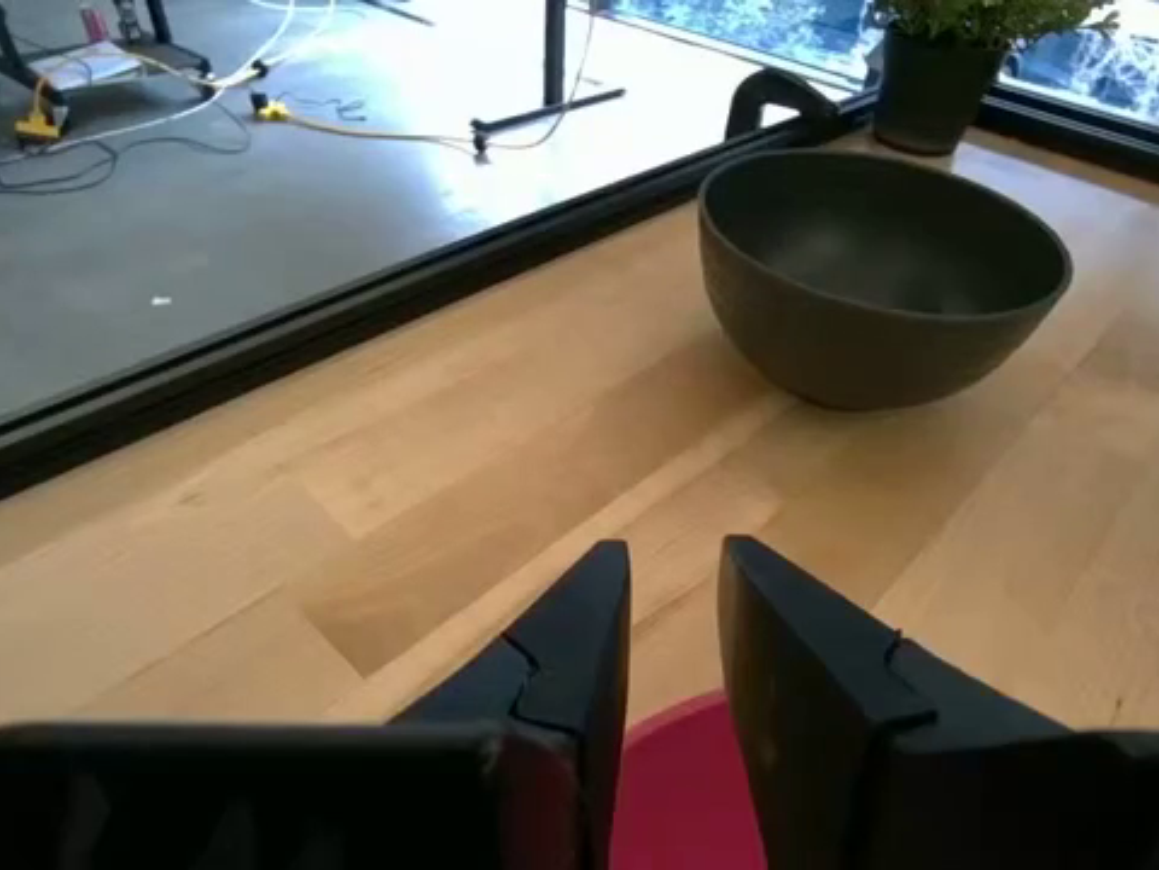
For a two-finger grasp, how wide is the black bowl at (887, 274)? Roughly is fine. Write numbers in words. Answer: Fourteen centimetres
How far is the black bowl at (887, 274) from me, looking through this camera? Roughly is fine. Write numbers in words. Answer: Thirty-nine centimetres
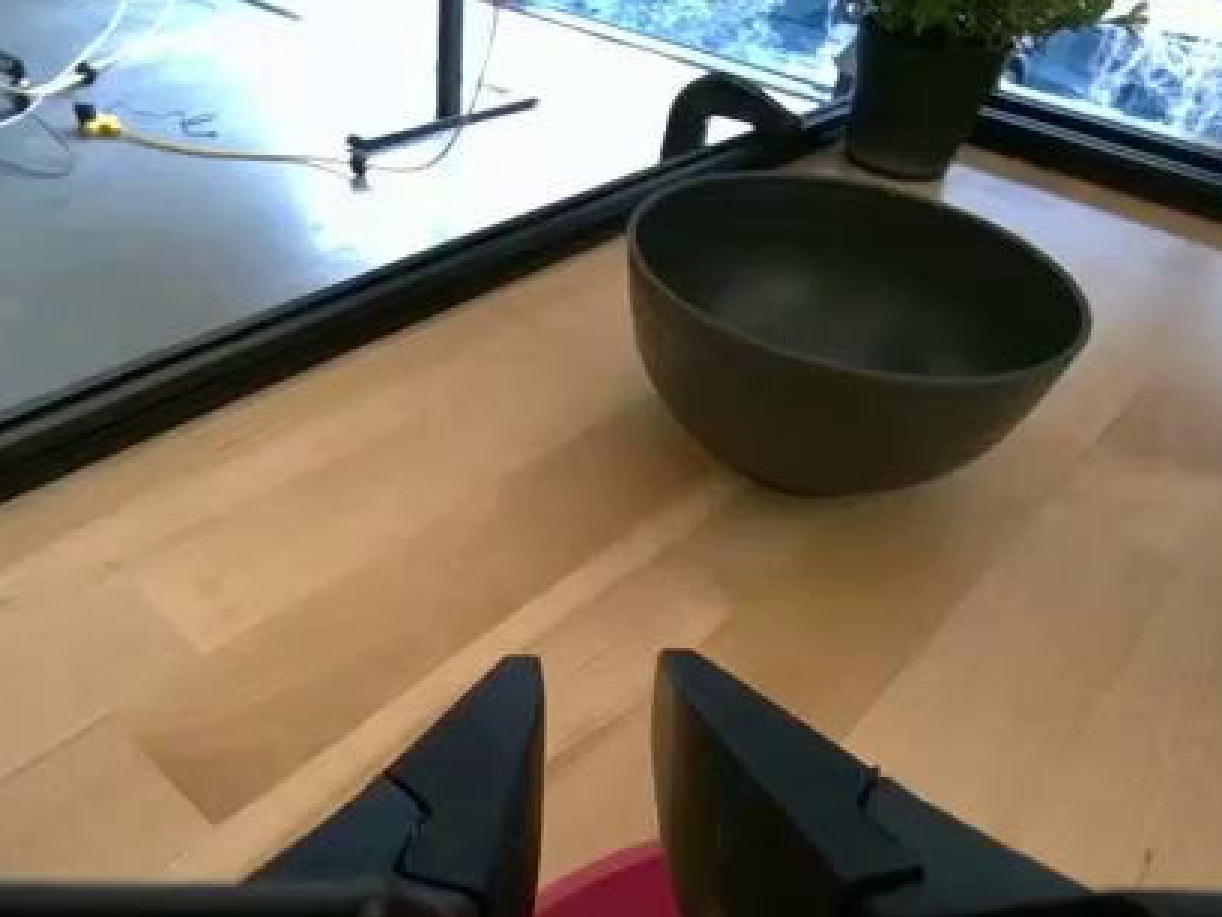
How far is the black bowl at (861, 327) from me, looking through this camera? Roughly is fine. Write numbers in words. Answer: Thirty-nine centimetres
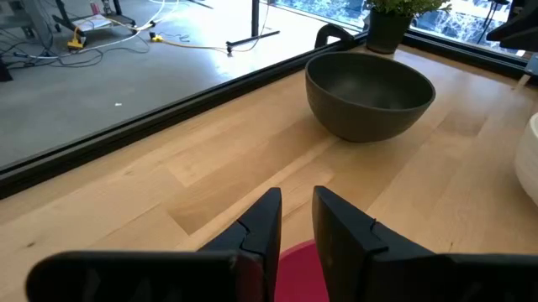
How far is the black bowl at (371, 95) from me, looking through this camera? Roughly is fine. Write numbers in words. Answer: Thirty-nine centimetres
